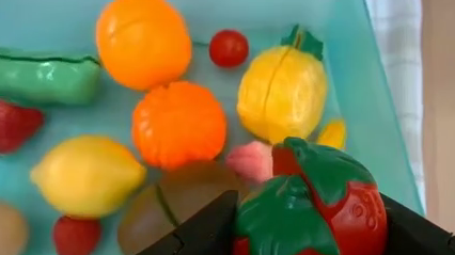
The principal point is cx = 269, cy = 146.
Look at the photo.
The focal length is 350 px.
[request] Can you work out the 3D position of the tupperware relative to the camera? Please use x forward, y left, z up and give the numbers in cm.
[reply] (20.2, 14.5, 8.5)
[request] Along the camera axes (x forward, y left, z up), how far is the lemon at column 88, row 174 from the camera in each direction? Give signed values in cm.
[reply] (16.9, 8.9, -1.4)
